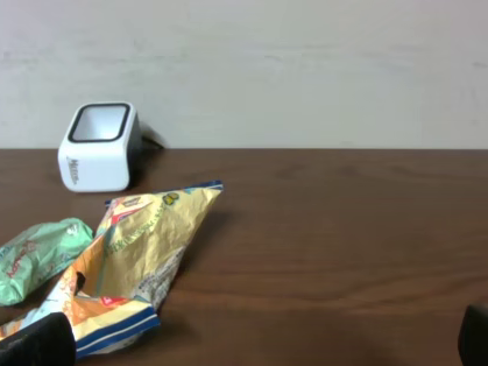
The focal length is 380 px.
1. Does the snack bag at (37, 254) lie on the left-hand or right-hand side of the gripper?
left
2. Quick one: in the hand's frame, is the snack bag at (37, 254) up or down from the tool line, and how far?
down by 0.110 m
